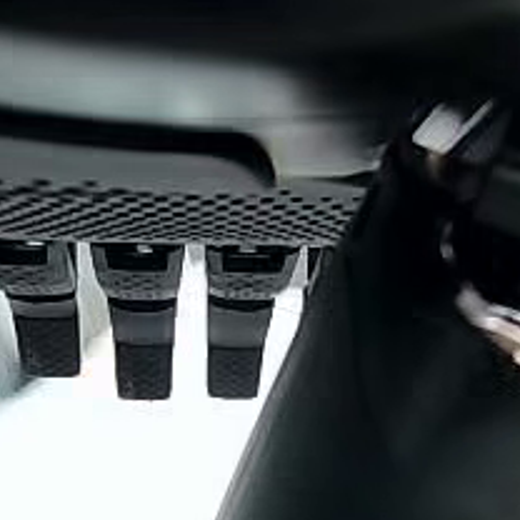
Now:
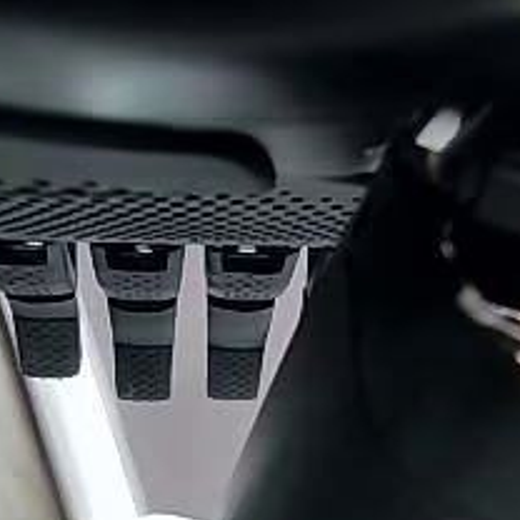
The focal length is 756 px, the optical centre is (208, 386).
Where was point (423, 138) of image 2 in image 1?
on the gripper
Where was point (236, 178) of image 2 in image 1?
on the gripper
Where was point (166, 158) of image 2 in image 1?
on the gripper
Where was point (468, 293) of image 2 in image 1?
on the gripper
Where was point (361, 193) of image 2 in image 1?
on the gripper
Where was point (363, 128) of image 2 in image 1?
on the gripper
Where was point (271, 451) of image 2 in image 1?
on the gripper
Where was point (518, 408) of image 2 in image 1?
on the gripper
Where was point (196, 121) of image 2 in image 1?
on the gripper
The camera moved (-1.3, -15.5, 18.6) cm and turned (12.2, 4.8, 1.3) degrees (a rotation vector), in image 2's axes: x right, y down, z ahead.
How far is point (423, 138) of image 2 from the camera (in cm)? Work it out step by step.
Same point in image 1: it moves with the camera, so can't triangulate
Estimated depth ≈ 6.8 cm
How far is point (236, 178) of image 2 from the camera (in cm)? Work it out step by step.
Same point in image 1: it moves with the camera, so can't triangulate
Estimated depth ≈ 7.2 cm
